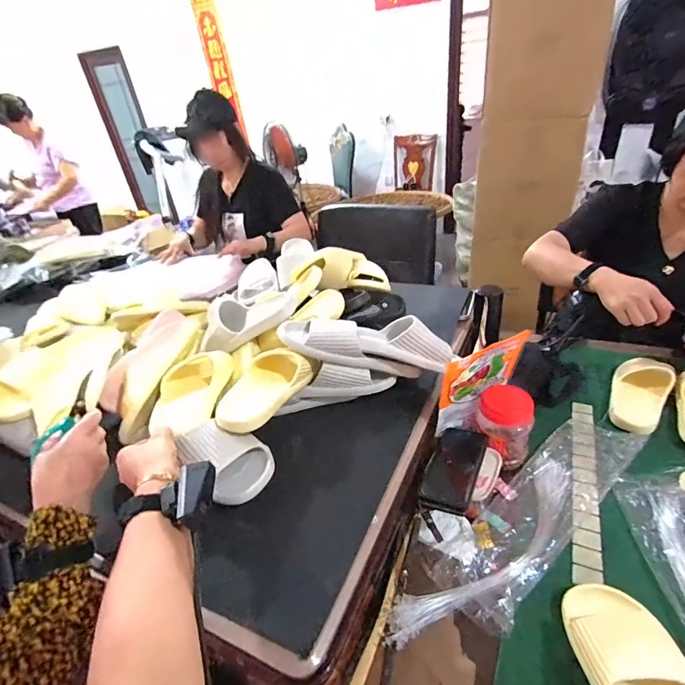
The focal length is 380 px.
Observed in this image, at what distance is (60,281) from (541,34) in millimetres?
2089

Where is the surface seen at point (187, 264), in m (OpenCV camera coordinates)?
(-0.546, -0.274, 1.430)

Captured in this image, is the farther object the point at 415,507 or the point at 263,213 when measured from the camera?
the point at 263,213

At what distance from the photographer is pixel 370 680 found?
17.27 inches

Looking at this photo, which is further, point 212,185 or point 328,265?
point 212,185

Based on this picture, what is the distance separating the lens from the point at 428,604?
0.493 metres

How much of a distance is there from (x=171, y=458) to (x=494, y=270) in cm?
201.7

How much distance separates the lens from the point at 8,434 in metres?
0.671

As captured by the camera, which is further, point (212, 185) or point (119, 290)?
point (212, 185)

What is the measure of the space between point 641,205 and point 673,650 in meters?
0.995

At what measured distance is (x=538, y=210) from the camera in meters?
1.823

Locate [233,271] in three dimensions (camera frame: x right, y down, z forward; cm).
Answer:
(-35.6, -23.2, 132.2)

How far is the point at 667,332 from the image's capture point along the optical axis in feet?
2.875

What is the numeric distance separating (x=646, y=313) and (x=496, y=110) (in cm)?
139.9

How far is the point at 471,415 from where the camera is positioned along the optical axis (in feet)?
2.204

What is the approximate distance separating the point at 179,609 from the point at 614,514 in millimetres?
620

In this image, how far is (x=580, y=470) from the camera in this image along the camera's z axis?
0.648m

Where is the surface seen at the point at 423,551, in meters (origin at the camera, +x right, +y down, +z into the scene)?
(0.126, 0.321, 0.562)

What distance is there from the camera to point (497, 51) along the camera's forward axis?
65.72 inches

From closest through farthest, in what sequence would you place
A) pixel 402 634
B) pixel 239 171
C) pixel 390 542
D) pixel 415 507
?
pixel 402 634
pixel 390 542
pixel 415 507
pixel 239 171

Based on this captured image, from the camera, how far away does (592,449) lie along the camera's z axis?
672 millimetres

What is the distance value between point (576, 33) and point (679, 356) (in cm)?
143.9

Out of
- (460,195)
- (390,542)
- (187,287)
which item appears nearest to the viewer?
(390,542)
